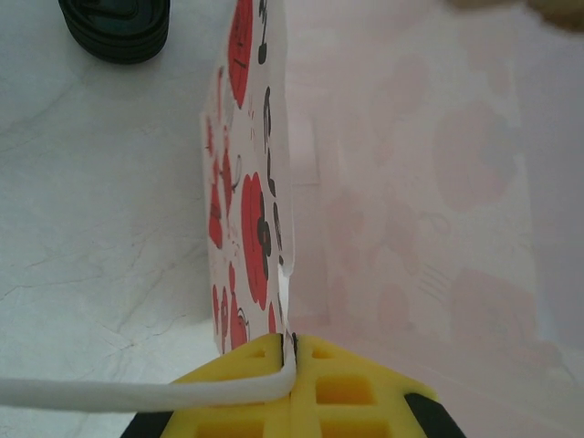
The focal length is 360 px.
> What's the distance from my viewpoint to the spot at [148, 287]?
32.9 centimeters.
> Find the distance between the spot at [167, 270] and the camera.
33.9 centimeters.
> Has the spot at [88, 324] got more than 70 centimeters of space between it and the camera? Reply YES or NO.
NO.
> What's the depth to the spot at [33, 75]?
31.5 centimeters.
